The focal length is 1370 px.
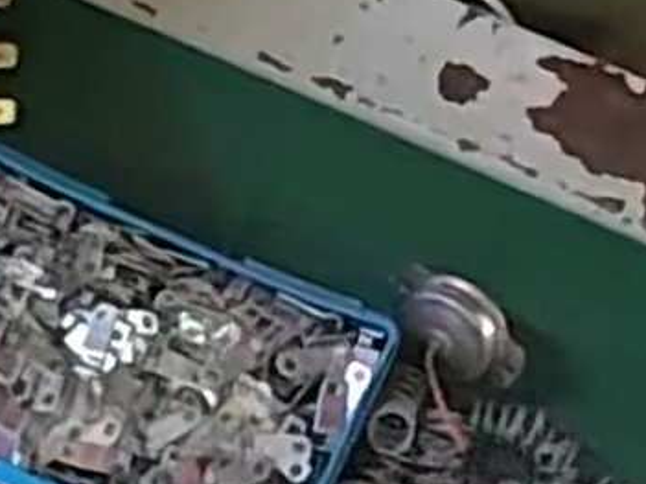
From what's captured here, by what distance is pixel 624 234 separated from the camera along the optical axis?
34.1 cm

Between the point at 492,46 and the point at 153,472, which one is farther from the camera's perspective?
the point at 492,46

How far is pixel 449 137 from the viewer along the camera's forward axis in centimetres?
34.6

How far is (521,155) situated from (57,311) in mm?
121

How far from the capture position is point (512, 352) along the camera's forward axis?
0.318 metres

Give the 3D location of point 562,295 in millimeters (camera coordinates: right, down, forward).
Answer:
(60, 13, 341)

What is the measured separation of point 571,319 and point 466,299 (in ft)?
0.112

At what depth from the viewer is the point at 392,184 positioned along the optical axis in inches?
14.05

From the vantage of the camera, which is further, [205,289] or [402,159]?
[402,159]

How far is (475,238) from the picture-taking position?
0.349m

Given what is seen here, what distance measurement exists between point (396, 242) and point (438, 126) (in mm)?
32

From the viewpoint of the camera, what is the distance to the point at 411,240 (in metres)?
0.353

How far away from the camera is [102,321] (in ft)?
1.047

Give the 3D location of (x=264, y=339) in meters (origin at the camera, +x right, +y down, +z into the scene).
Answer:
(-0.014, 0.022, 0.315)

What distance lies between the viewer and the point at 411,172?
35.6 centimetres

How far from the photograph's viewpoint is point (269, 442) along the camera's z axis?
308 mm

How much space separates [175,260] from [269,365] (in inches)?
1.30

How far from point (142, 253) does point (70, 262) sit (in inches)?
0.67

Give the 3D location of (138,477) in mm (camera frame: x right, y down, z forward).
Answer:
(-42, 53, 310)

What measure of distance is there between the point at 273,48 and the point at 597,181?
0.089 metres
